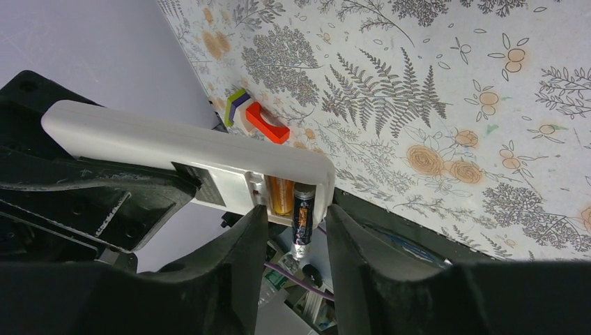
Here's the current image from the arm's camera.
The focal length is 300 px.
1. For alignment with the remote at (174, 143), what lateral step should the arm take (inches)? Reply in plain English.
The side-to-side move that centers the gripper on the remote at (174, 143) is 2.0 in left.
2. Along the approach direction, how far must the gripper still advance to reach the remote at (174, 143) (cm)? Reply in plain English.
Measured along the approach axis, the fingertips are short of the remote at (174, 143) by 0.6 cm.
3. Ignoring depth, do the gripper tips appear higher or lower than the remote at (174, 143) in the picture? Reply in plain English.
In the picture, the gripper tips appear lower than the remote at (174, 143).
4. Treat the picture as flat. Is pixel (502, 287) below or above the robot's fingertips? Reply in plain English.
In the picture, pixel (502, 287) is below the robot's fingertips.
